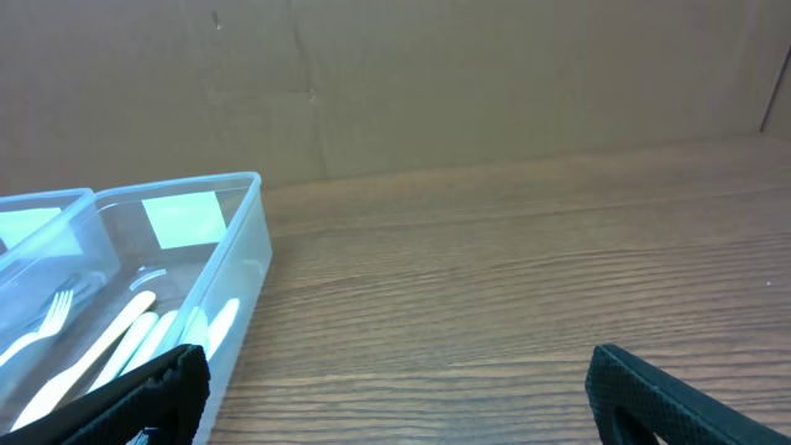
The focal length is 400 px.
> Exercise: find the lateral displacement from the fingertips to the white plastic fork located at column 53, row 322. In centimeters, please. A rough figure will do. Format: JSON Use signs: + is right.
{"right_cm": -33}
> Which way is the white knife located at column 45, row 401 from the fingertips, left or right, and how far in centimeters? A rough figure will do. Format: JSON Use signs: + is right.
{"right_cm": -27}
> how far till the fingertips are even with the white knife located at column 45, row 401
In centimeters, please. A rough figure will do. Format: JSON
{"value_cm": 15}
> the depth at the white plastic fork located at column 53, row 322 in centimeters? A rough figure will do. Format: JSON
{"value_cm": 38}
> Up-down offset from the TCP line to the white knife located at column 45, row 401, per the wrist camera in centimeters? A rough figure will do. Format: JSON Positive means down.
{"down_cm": 18}
